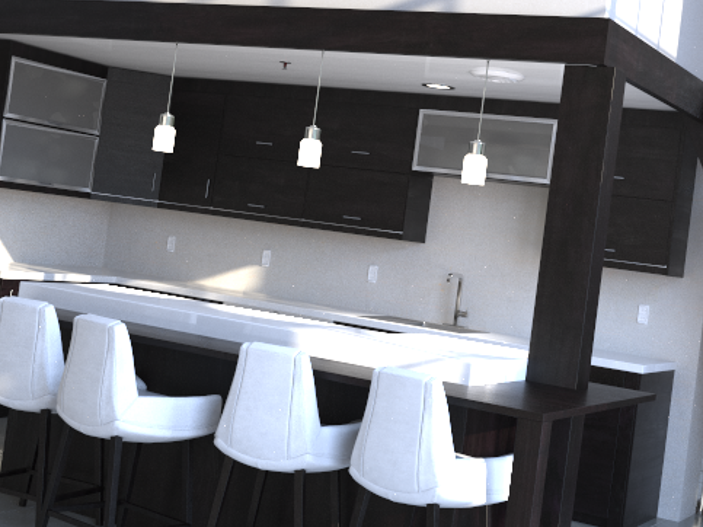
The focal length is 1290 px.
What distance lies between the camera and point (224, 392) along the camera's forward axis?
17.8 feet

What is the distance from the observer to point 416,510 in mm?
4882

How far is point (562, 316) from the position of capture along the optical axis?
17.4 feet

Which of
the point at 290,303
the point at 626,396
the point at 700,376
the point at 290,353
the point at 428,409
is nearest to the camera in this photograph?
the point at 428,409

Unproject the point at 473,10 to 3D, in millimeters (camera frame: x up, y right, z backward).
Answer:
(1100, 533, -5566)

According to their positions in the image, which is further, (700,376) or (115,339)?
(700,376)

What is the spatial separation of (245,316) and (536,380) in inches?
50.4

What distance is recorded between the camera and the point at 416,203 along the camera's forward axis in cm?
804

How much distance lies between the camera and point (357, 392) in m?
5.11

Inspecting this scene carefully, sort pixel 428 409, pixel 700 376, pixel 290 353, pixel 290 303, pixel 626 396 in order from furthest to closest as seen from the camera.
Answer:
pixel 290 303 → pixel 700 376 → pixel 626 396 → pixel 290 353 → pixel 428 409

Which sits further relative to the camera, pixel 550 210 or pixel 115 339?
pixel 550 210

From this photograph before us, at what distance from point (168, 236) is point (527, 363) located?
171 inches

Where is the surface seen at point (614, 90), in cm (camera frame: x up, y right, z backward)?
(71, 108, -527)

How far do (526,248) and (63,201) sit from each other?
10.8ft

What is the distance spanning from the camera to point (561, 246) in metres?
5.33

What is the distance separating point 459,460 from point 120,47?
407cm

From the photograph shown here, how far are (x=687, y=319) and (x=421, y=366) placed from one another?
2923 millimetres

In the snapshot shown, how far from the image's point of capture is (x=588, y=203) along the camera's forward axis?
17.3ft

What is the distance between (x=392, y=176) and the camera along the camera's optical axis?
26.1ft

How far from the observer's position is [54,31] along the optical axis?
668 cm

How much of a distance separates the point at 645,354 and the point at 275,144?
8.85 ft

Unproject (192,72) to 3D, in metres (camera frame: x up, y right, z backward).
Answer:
(1.26, -1.04, -8.41)

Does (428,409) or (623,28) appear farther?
(623,28)
